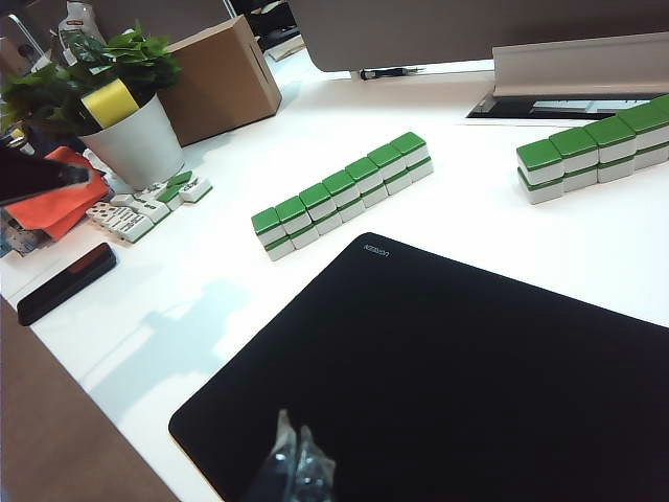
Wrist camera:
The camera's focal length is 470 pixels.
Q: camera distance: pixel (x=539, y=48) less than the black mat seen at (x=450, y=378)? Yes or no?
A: no
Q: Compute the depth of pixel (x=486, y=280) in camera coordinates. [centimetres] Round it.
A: 43 centimetres from the camera.
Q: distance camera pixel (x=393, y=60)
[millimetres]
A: The camera is 838 millimetres from pixel (x=393, y=60).
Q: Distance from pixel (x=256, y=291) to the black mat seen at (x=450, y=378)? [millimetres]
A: I get 258 millimetres.
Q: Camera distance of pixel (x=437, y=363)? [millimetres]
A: Its depth is about 380 millimetres.
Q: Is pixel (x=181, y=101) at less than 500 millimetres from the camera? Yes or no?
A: no
